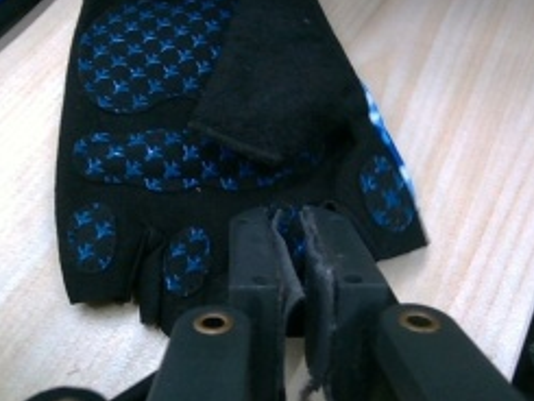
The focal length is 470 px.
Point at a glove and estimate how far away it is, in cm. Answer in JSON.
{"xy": [212, 73], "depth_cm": 12.6}
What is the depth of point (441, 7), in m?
0.160
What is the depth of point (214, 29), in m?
0.141
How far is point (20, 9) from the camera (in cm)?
15.9
